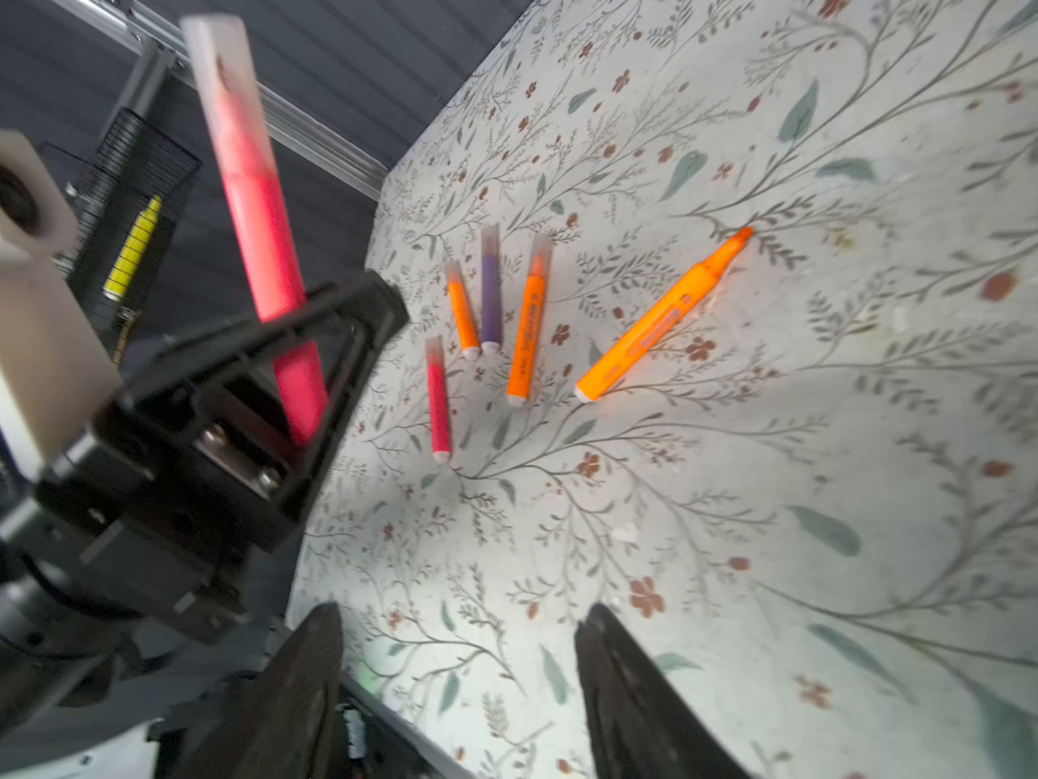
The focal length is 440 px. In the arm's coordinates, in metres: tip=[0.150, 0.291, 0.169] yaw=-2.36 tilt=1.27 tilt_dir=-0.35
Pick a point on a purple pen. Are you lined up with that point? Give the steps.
Purple pen: at (490, 236)
Spot straight below the gripper: (776, 652)
Gap right in the picture ~ -0.125 m
Gap up in the picture ~ 0.334 m
Picture right, in the arm's axes = (cos(yaw), sin(yaw)) = (cos(-2.36), sin(-2.36)) = (-0.710, -0.704)
Picture up, in the arm's axes = (-sin(yaw), cos(yaw)) = (0.704, -0.710)
Move = gap right * picture right + gap up * picture up = -0.125 * (-0.710, -0.704) + 0.334 * (0.704, -0.710) = (0.324, -0.149) m
Goal = tip + move = (0.150, 0.291) + (0.324, -0.149) = (0.474, 0.142) m
Distance to move = sqrt(0.324**2 + (-0.149)**2) = 0.357 m
Lined up (within 0.02 m)? 0.357 >= 0.02, so no
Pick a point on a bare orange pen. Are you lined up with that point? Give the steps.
Bare orange pen: at (460, 301)
Spot straight below the gripper: (776, 652)
Gap right in the picture ~ -0.173 m
Gap up in the picture ~ 0.290 m
Picture right, in the arm's axes = (cos(yaw), sin(yaw)) = (cos(-2.36), sin(-2.36)) = (-0.710, -0.704)
Picture up, in the arm's axes = (-sin(yaw), cos(yaw)) = (0.704, -0.710)
Move = gap right * picture right + gap up * picture up = -0.173 * (-0.710, -0.704) + 0.290 * (0.704, -0.710) = (0.327, -0.084) m
Goal = tip + move = (0.150, 0.291) + (0.327, -0.084) = (0.477, 0.207) m
Distance to move = sqrt(0.327**2 + (-0.084)**2) = 0.338 m
Lined up (within 0.02 m)? 0.338 >= 0.02, so no
